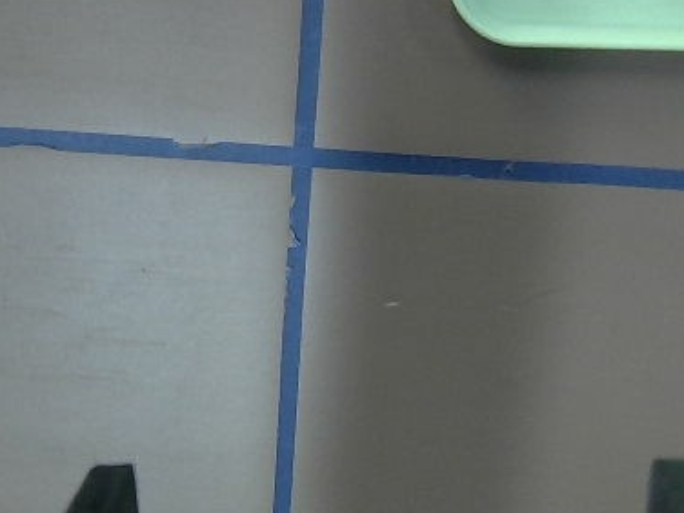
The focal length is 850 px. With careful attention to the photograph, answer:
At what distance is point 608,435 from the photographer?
45.7 centimetres

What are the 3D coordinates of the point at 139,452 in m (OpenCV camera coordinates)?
(-0.111, 0.107, 0.462)

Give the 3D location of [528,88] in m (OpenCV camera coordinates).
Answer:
(0.088, -0.079, 0.405)

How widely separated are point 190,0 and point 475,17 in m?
0.13

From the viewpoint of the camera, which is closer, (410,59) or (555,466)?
(410,59)

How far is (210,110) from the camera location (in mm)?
410

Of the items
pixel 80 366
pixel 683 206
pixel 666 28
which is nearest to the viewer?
pixel 666 28

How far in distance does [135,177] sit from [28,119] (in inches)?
2.28

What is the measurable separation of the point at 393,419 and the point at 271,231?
0.399 ft

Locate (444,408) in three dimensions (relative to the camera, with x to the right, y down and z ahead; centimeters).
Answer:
(5.5, 8.1, 45.4)

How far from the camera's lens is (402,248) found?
42.8 cm

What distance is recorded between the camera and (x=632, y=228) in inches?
16.67

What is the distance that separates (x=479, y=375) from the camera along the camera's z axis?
448mm

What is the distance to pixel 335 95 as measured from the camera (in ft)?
1.34

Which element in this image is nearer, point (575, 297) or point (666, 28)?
point (666, 28)

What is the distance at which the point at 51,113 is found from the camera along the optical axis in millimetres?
411

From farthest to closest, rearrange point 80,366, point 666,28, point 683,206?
point 80,366, point 683,206, point 666,28

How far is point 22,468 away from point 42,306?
0.322 feet

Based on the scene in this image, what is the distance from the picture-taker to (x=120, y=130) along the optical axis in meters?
0.41

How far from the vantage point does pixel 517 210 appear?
42.2cm

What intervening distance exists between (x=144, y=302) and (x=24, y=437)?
0.11 m

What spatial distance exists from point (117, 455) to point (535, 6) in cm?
31.6

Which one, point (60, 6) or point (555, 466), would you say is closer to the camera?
point (60, 6)
